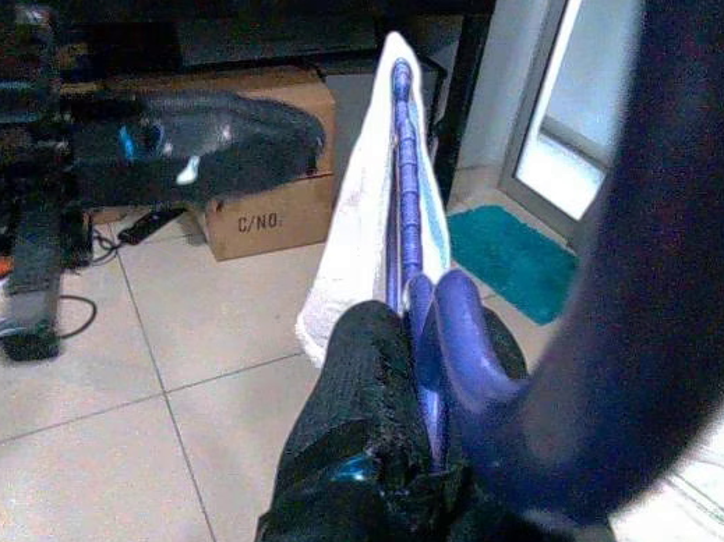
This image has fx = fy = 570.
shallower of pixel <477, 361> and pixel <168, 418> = Pixel <477, 361>
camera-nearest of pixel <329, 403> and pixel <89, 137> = Pixel <329, 403>
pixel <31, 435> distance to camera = 1043 mm
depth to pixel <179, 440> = 1050 mm
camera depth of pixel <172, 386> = 1151 mm
